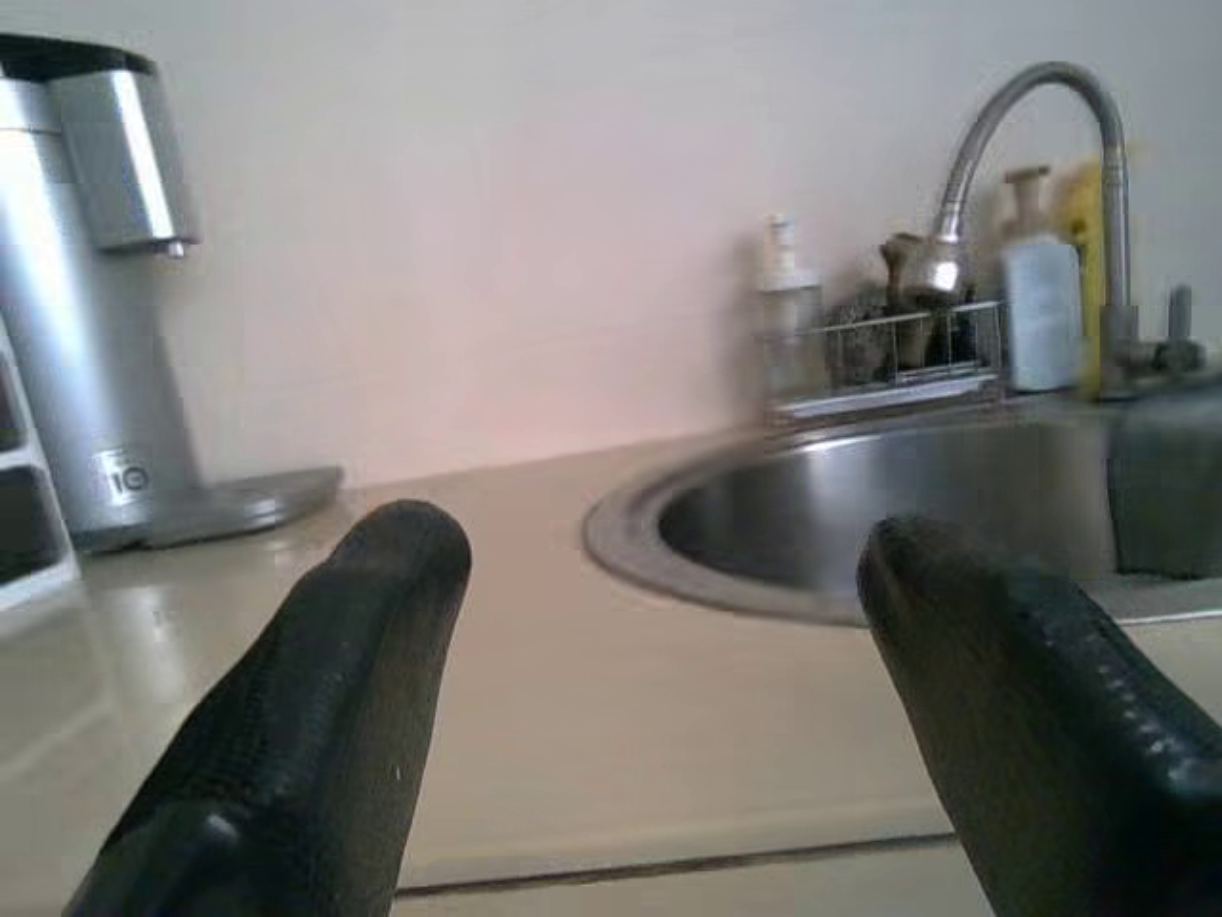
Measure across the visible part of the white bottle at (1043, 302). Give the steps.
Physical size ≈ 18.8 cm
Edges: (1034, 169), (1049, 388)
Size in pixels = sqrt((1049 - 1034)^2 + (388 - 169)^2) = 220 px
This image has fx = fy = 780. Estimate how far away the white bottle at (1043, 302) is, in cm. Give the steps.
Distance = focal length * physical size / size in pixels = 780 * 18.8 / 220 = 66.7 cm
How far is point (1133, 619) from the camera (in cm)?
26.8
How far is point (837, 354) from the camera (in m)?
0.684
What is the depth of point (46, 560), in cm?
54.1
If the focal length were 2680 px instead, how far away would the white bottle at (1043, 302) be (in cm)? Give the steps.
Distance = focal length * physical size / size in pixels = 2680 * 18.8 / 220 = 229.0 cm
